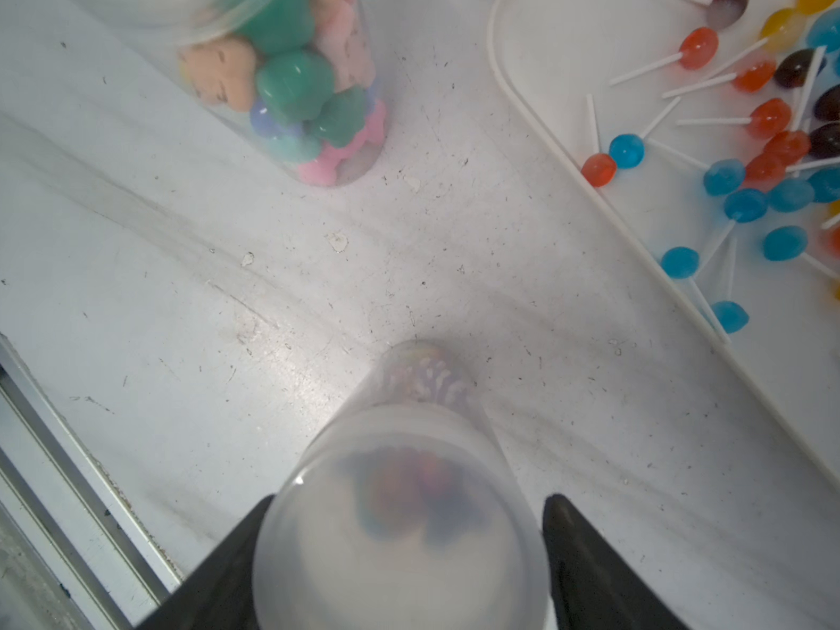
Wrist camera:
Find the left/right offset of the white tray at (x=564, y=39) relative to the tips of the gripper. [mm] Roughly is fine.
right: 70

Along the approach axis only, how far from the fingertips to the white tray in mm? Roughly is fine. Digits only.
142

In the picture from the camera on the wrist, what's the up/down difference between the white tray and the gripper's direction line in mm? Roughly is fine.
up: 120

